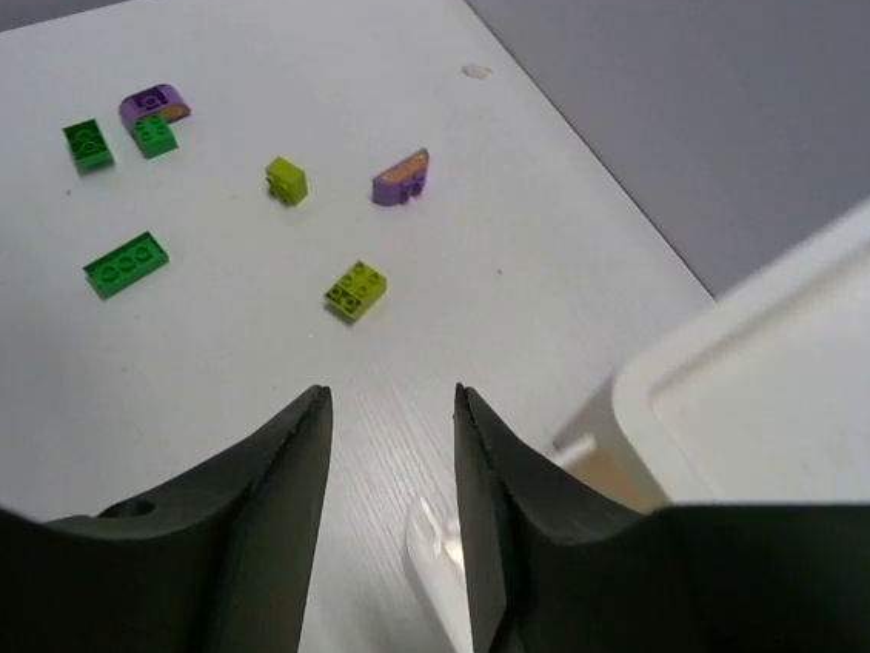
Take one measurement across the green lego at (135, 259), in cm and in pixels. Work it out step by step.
Real size ≈ 6.4 cm
Edges: (93, 284), (159, 245)
Size in the image = √((159 - 93)² + (284 - 245)²) = 77 px
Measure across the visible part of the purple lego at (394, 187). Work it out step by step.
Real size ≈ 5.9 cm
Edges: (373, 200), (427, 168)
Size in the image = √((427 - 373)² + (200 - 168)²) = 63 px
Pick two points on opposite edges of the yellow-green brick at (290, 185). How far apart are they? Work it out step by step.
Real size ≈ 4.1 cm
Edges: (267, 169), (305, 195)
Size in the image = √((305 - 267)² + (195 - 169)²) = 46 px
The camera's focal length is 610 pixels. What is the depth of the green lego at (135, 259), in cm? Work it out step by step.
Depth = focal length · real size / size in the image = 610 · 6.4 / 77 = 50.7 cm
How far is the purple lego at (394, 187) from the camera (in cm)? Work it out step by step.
Depth = focal length · real size / size in the image = 610 · 5.9 / 63 = 57.1 cm
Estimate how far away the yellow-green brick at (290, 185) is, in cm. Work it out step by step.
Depth = focal length · real size / size in the image = 610 · 4.1 / 46 = 54.4 cm
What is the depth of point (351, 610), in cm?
41.9
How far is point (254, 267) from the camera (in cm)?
53.9
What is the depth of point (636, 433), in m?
0.229
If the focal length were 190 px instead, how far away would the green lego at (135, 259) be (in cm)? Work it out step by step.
Depth = focal length · real size / size in the image = 190 · 6.4 / 77 = 15.8 cm
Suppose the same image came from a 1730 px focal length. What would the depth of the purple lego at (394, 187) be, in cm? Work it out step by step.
Depth = focal length · real size / size in the image = 1730 · 5.9 / 63 = 162.0 cm
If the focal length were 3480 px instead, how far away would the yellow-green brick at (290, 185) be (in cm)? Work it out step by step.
Depth = focal length · real size / size in the image = 3480 · 4.1 / 46 = 310.2 cm
